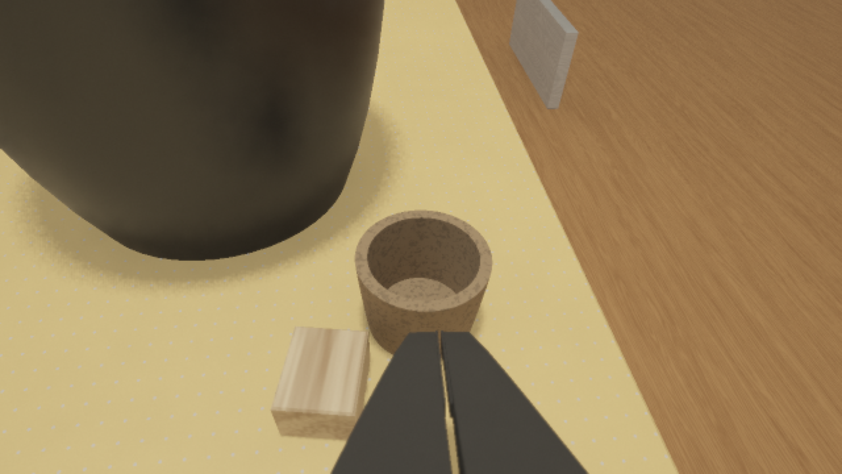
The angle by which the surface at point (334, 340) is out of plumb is 90°.
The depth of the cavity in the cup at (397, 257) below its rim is 4 centimetres.
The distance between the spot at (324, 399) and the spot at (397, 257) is 7 centimetres.
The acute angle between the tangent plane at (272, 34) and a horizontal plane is 85°.
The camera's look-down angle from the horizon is 45°.
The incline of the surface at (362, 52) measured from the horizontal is 82°.
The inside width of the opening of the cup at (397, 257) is 4 centimetres.
